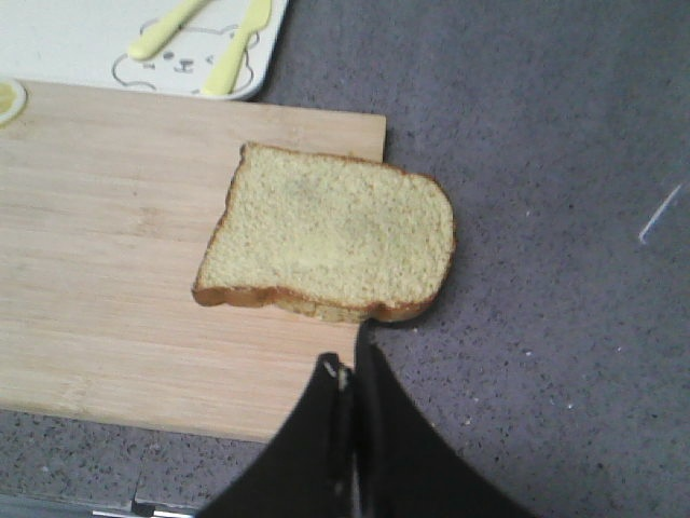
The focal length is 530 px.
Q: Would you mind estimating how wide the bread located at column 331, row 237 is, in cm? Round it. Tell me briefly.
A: Edge to edge, the bread located at column 331, row 237 spans 14 centimetres.
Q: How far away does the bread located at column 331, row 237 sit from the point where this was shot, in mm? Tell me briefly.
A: The depth of the bread located at column 331, row 237 is 315 millimetres.
